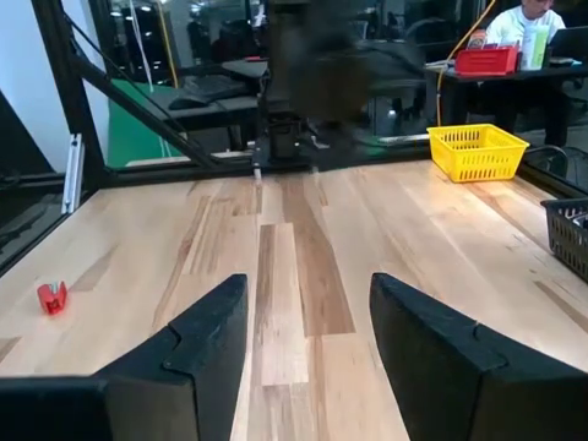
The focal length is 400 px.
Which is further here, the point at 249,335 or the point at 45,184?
the point at 45,184

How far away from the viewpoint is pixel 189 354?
6.4 cm

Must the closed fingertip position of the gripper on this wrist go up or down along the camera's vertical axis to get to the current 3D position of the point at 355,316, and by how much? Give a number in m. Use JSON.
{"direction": "down", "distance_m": 0.067}

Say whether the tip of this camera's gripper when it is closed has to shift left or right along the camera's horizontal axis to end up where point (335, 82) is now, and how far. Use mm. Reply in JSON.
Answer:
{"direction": "right", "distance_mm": 25}

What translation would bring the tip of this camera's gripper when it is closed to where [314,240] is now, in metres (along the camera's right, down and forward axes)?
(0.019, 0.006, 0.383)

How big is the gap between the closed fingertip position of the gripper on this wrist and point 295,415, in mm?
195

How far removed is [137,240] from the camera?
52.6 centimetres

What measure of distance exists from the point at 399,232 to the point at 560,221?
0.16 metres

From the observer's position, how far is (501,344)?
6.8 centimetres

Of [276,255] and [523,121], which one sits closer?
[276,255]

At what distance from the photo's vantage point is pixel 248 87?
1.33 metres

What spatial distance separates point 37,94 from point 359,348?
2.97m

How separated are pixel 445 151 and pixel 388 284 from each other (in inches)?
24.24

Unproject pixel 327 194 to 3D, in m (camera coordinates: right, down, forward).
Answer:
(0.052, -0.041, 0.629)

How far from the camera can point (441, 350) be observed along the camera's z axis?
0.231ft

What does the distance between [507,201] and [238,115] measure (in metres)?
0.80

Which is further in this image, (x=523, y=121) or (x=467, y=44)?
(x=523, y=121)

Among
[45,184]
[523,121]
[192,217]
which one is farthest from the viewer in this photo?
[523,121]

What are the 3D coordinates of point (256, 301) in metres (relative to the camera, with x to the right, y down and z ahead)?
(-0.037, 0.079, 0.387)

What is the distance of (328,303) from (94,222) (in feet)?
1.33

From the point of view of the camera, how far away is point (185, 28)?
3.16 metres

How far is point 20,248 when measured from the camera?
52.7 cm

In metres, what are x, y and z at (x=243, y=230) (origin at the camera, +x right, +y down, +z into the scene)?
(-0.068, 0.014, 0.531)

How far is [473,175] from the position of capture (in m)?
0.62

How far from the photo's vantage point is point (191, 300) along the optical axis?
15.58 inches

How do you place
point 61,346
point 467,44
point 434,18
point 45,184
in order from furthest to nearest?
1. point 434,18
2. point 467,44
3. point 45,184
4. point 61,346

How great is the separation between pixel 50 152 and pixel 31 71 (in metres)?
0.53
